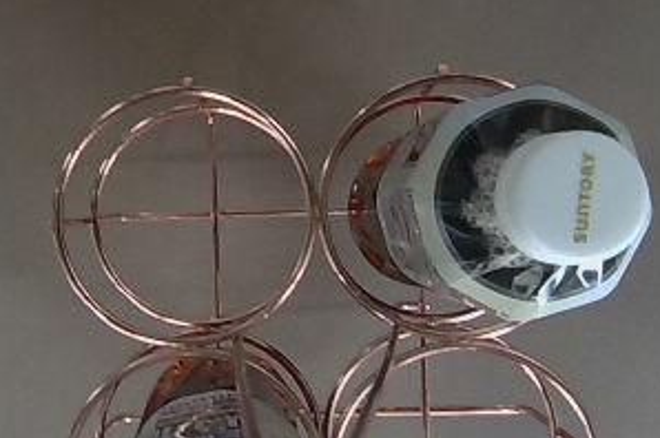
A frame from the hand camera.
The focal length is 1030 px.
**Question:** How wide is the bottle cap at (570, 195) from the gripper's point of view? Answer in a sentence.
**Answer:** The bottle cap at (570, 195) has a width of 36 millimeters.

